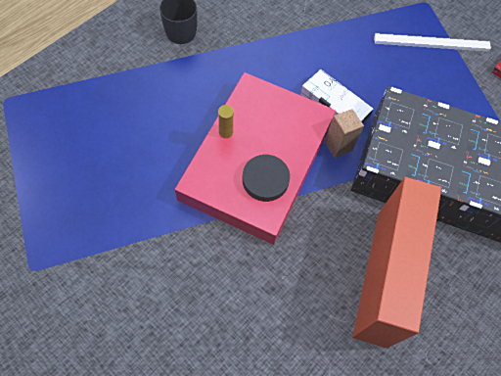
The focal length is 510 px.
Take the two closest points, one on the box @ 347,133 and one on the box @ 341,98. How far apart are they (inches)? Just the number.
0.3

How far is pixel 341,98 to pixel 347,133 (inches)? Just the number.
3.1

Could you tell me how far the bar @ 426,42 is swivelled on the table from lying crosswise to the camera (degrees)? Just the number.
3

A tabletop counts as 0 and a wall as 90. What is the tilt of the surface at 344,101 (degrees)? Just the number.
0

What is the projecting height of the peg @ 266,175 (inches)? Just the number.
0.5

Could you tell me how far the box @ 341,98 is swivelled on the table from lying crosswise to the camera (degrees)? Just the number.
43

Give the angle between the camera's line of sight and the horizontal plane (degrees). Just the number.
65

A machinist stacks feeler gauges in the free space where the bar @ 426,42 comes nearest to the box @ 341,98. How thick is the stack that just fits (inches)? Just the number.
3.9

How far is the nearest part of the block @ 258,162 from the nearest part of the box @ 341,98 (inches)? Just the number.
0.2

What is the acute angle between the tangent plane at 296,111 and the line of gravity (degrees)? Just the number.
90

